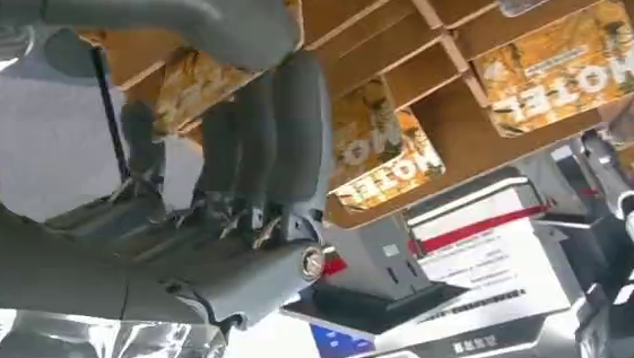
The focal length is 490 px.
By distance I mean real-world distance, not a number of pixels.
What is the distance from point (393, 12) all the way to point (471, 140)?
3.56 inches

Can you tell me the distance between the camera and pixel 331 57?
7.53 inches

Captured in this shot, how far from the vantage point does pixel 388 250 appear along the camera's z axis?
52.44 inches

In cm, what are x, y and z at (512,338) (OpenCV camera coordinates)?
(250.6, 204.9, 652.5)

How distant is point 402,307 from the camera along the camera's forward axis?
4.159 feet

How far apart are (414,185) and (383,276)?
1.08m

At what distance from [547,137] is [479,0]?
3.24 inches

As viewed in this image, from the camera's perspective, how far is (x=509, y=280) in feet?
21.41

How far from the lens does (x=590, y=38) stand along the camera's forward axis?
0.19m

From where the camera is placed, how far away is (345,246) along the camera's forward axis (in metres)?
1.33

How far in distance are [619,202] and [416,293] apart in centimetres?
94.6

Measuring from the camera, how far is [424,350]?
7.09 meters

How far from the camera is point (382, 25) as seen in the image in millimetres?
182

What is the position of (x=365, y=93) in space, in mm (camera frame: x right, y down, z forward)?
(18, -33, 188)

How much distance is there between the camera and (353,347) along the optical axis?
759.2cm

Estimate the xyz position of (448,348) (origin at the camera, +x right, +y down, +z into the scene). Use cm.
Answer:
(179.3, 233.1, 693.5)

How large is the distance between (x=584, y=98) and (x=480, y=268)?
690.3cm
